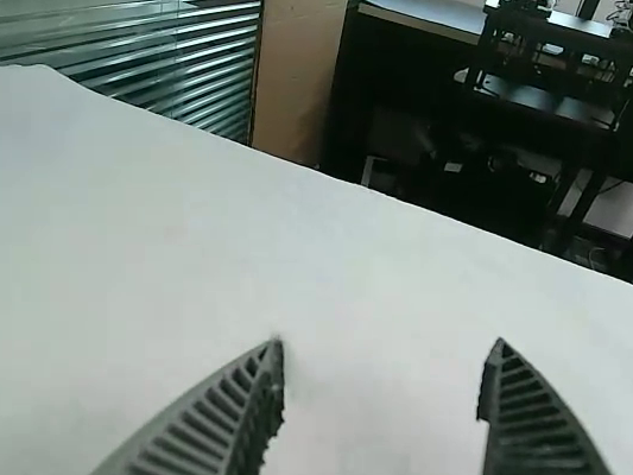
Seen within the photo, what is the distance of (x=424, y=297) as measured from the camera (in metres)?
0.321

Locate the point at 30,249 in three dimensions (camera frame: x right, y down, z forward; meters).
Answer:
(-0.158, 0.007, 0.295)

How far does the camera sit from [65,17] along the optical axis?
1.939 ft

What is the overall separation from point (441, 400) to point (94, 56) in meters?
0.578

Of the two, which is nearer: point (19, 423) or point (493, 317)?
point (19, 423)

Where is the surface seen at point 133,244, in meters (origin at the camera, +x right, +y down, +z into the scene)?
(-0.108, 0.004, 0.315)

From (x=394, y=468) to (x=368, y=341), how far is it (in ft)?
0.233

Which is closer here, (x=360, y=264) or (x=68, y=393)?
(x=68, y=393)

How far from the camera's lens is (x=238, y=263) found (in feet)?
1.041

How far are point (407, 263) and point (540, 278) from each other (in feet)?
0.305

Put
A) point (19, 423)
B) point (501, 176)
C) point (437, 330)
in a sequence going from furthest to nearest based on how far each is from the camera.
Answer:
point (501, 176), point (437, 330), point (19, 423)

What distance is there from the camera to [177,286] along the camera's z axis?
0.293m

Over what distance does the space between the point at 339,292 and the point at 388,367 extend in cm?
5.8

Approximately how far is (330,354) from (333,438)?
0.049m

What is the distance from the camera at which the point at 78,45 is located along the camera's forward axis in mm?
616

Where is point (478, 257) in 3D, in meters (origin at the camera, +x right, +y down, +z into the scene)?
(0.109, 0.013, 0.368)

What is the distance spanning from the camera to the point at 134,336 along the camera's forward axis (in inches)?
10.25

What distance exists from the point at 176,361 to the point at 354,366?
0.085 meters

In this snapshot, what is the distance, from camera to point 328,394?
0.244 meters

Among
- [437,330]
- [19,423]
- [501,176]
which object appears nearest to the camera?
[19,423]

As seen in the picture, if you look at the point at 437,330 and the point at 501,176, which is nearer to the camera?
the point at 437,330

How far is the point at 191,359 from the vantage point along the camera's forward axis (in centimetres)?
25.6

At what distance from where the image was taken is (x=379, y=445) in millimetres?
228
